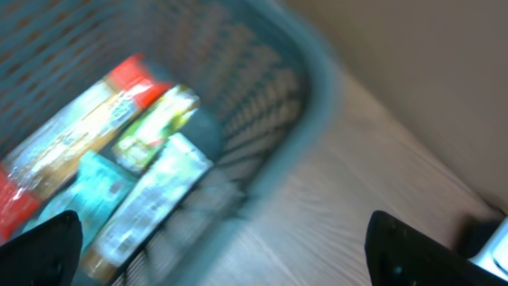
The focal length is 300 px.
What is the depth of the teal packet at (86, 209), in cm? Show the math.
True size ≈ 7.3 cm
Opposite edges: (63, 191), (104, 224)
Size in pixels = sqrt((104 - 63)^2 + (224 - 191)^2) = 53 px
Distance from the camera = focal length * true size / size in pixels = 300 * 7.3 / 53 = 41.3 cm
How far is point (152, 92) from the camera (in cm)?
46.3
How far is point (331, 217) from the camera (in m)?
0.521
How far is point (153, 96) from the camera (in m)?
0.462
